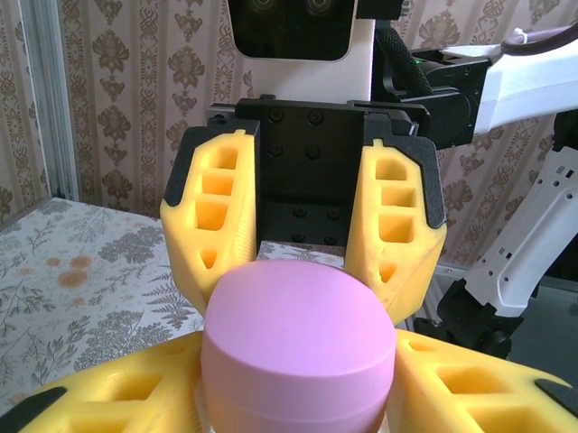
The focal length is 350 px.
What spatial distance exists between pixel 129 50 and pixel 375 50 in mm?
586

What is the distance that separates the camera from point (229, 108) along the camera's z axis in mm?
155

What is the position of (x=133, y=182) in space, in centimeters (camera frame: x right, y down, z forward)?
(-34.6, -7.5, 76.2)

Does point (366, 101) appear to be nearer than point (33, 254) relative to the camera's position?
Yes

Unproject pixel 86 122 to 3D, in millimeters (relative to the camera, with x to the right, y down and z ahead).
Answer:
(-417, -193, 707)

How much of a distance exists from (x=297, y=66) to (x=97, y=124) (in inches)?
27.78

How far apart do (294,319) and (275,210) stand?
9.6 centimetres

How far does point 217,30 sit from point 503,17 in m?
0.476

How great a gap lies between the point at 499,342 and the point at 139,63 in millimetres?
720

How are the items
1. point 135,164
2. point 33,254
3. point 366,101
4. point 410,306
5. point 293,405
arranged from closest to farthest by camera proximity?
point 293,405 → point 410,306 → point 366,101 → point 33,254 → point 135,164

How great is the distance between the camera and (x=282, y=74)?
0.463 ft

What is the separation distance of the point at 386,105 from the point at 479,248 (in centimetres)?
72.7

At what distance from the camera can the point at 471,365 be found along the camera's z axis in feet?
0.224

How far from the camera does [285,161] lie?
151mm

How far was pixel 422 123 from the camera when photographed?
0.495ft

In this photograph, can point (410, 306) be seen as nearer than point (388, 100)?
Yes

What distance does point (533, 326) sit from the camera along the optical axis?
643mm

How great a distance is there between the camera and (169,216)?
0.105 meters

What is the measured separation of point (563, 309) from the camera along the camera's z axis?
0.705m

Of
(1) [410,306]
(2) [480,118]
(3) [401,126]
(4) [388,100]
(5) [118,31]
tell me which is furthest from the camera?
(5) [118,31]

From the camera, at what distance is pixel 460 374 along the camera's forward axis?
69mm

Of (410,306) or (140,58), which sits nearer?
(410,306)

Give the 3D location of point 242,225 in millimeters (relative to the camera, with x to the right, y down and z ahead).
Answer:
(-15, 2, 110)
